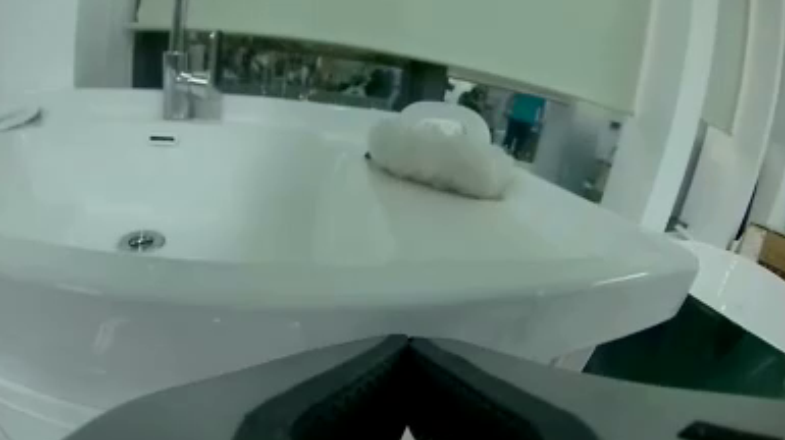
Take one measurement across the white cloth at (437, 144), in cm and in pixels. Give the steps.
Actual span ≈ 16.3 cm
Endpoints: (372, 126), (512, 165)
Span in the image = sqrt((512 - 372)^2 + (165 - 126)^2) = 145 px
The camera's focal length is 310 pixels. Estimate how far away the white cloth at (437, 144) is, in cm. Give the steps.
Depth = focal length * actual span / span in the image = 310 * 16.3 / 145 = 34.8 cm
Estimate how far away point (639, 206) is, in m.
0.955
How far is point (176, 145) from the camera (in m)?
0.390
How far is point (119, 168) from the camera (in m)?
0.361
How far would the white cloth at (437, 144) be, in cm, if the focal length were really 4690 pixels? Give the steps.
Depth = focal length * actual span / span in the image = 4690 * 16.3 / 145 = 527.2 cm
